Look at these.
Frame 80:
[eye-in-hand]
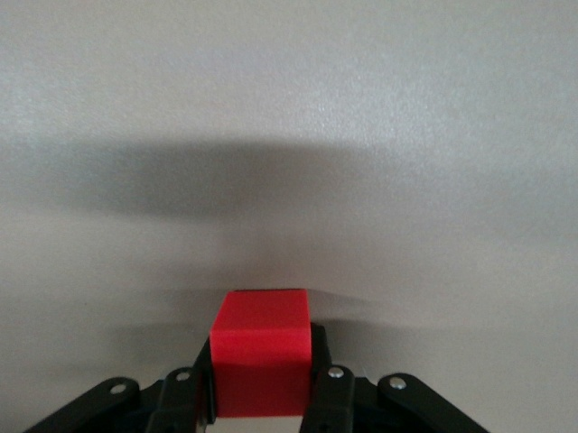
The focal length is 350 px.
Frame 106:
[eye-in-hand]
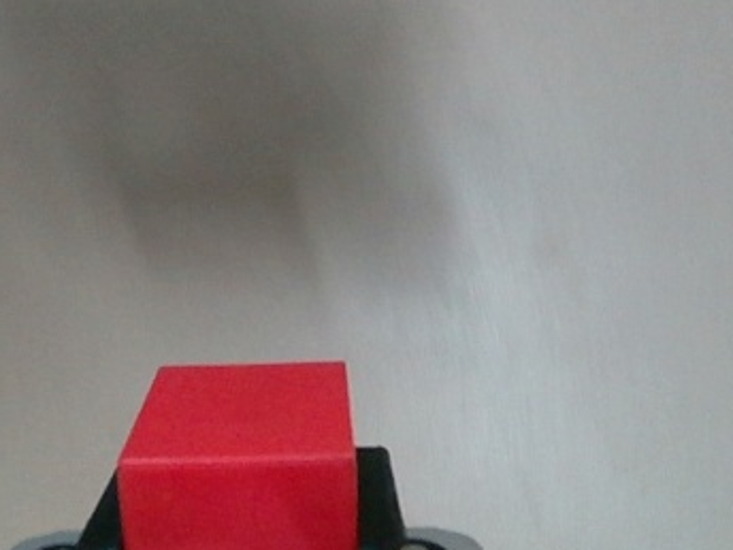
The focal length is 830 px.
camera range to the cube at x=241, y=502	123 millimeters
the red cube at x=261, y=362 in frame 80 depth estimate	122 millimeters
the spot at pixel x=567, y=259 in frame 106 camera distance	248 millimeters
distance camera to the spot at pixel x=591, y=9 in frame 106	232 millimeters
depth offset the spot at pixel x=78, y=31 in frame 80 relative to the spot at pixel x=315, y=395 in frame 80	31 millimeters
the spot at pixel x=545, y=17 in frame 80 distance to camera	127 millimeters
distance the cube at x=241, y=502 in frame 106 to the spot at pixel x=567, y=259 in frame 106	152 millimeters
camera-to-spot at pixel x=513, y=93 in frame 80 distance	133 millimeters
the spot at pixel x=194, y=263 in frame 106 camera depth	248 millimeters
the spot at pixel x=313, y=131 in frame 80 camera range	138 millimeters
